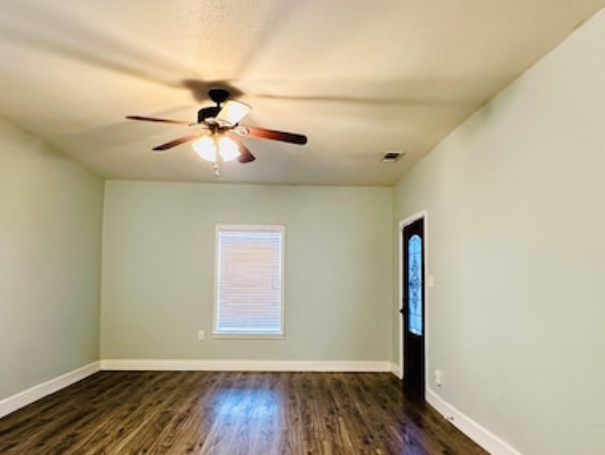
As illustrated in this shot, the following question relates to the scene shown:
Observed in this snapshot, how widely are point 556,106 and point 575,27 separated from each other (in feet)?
1.27

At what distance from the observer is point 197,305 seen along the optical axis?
5.96 m

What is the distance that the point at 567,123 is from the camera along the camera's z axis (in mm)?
2446

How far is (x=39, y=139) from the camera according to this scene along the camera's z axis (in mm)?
4357

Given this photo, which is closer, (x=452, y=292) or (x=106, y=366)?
(x=452, y=292)

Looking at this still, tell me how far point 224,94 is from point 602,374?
109 inches

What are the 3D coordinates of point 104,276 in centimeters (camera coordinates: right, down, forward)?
(-268, 69, 592)

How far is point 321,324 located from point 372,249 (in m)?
1.26

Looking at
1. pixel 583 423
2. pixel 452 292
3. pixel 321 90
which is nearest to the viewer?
pixel 583 423

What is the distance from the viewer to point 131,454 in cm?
293

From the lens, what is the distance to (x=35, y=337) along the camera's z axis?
4.28 meters

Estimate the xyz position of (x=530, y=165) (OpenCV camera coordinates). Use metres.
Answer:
(1.41, -0.37, 2.78)

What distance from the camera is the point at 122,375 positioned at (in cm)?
544

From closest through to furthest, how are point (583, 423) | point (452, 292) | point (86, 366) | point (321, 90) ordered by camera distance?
point (583, 423)
point (321, 90)
point (452, 292)
point (86, 366)

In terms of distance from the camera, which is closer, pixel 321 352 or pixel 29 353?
pixel 29 353

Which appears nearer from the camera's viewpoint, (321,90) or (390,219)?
(321,90)

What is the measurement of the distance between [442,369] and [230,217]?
3424 mm

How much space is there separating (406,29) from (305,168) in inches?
115

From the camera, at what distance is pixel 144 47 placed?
8.67 feet

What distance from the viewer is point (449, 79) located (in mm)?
2991

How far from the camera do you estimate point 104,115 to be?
146 inches

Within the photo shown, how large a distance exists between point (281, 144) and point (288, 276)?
7.47ft

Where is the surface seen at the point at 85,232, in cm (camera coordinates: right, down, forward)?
(-268, 8, 544)
